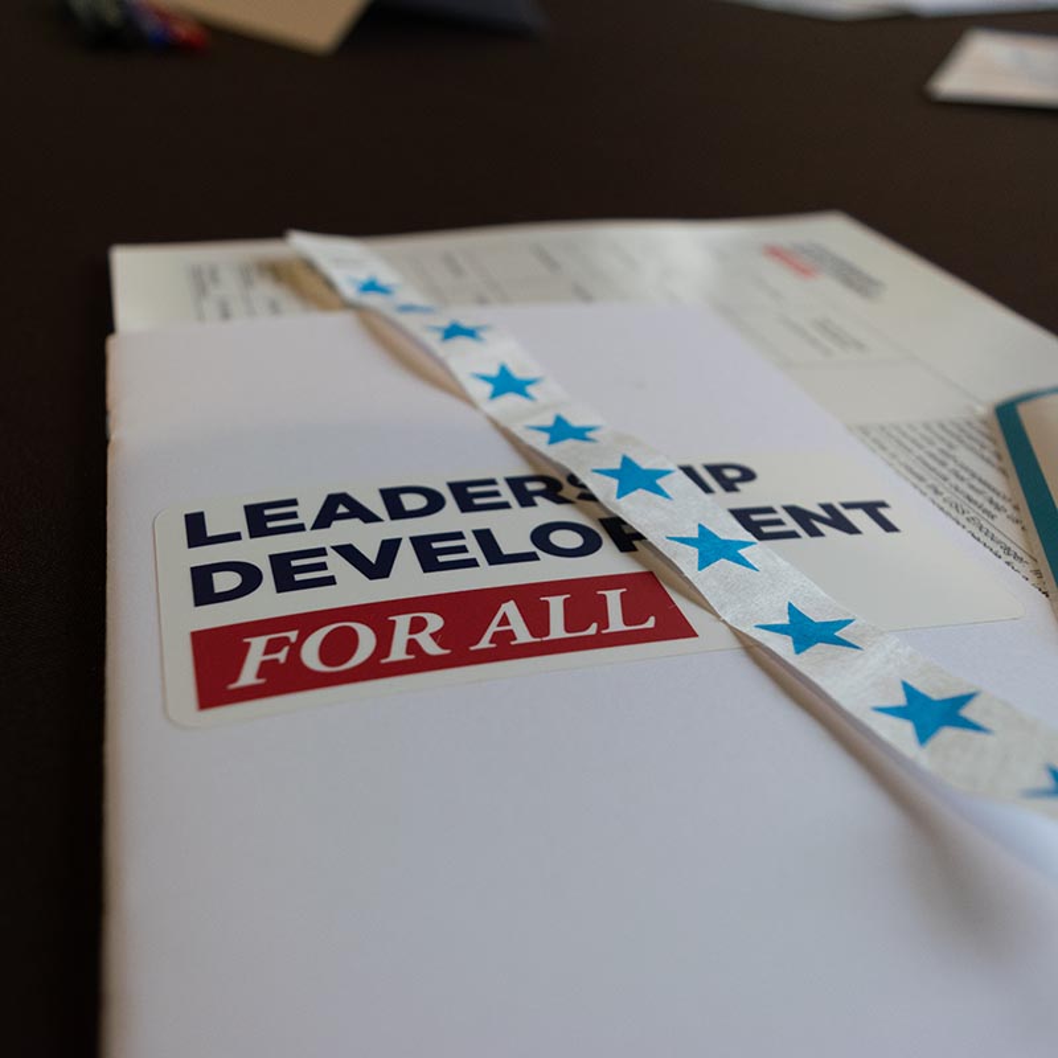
**Question:** In the real world, how long is the rectangular sticker at [505, 577]? I need it in centimeters.
**Answer:** I'd say 13.0cm.

**Question:** Say the depth of the rectangular sticker at [505, 577]. I need it in centimeters.
**Answer:** Maybe 29.1cm.

